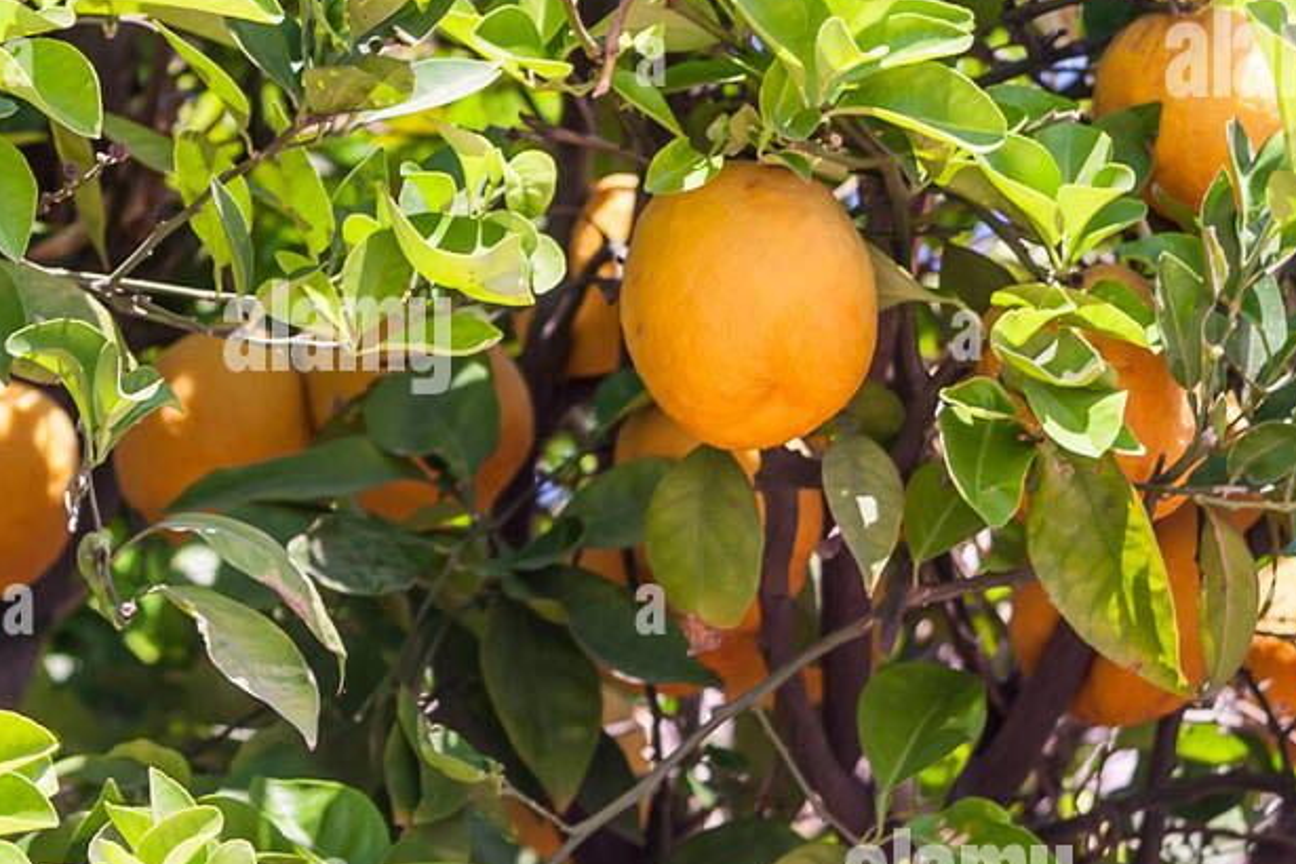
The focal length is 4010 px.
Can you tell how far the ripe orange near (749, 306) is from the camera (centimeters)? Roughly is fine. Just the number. 107
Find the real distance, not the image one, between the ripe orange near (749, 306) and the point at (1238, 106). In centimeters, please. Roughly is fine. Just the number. 16
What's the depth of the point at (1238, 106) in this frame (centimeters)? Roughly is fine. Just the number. 111
